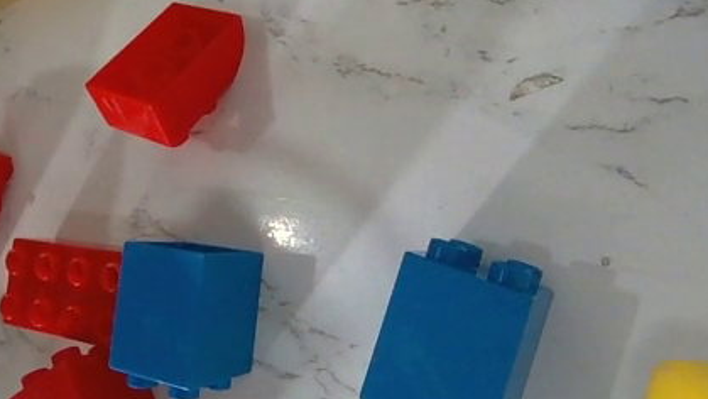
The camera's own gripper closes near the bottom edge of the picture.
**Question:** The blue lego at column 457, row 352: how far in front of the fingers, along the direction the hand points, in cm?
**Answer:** 4.8 centimeters.

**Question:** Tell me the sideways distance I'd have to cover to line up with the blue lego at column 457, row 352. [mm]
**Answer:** Right: 32 millimeters.

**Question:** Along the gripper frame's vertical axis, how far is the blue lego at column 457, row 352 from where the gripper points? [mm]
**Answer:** Down: 36 millimeters.

